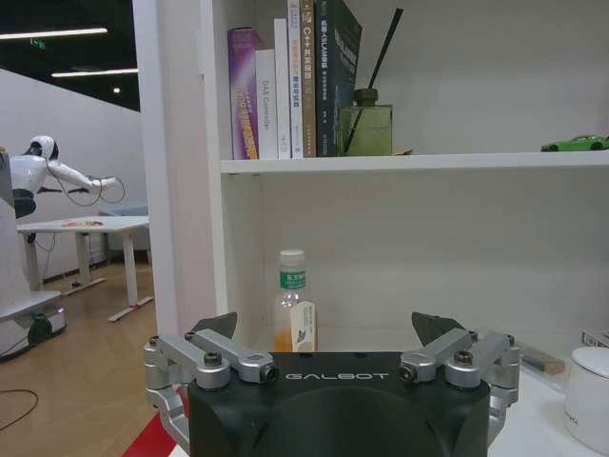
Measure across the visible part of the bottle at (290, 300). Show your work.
True size: about 3.8 cm
Endpoints: (276, 299), (300, 302)
Size in the image = sqrt((300 - 276)^2 + (302 - 299)^2) = 24 px
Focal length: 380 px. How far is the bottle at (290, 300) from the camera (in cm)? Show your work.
Distance = focal length * true size / size in the image = 380 * 3.8 / 24 = 60.2 cm
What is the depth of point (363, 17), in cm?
71.3
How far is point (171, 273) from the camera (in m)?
0.845
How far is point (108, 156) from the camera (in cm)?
507.3
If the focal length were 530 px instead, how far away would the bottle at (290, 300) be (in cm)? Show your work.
Distance = focal length * true size / size in the image = 530 * 3.8 / 24 = 83.9 cm
